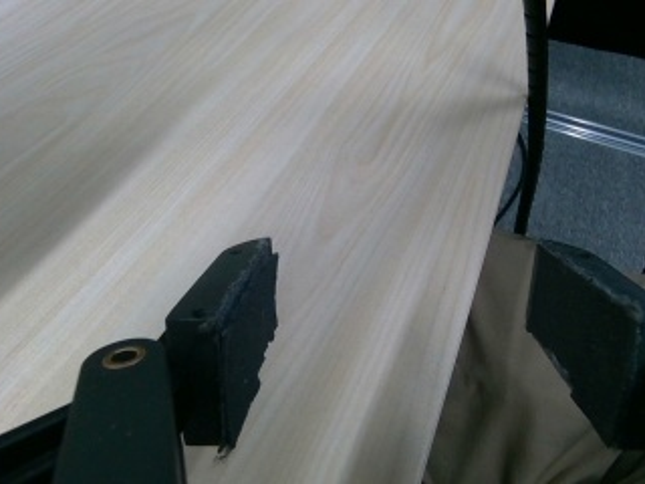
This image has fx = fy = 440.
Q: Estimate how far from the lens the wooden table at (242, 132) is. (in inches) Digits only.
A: 9.5
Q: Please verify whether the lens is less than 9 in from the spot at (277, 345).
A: Yes
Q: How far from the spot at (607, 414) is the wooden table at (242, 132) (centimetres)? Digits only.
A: 21.2
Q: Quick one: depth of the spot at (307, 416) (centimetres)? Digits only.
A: 15.2
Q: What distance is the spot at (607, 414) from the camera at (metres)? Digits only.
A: 0.071
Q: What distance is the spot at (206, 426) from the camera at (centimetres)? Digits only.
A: 7.4
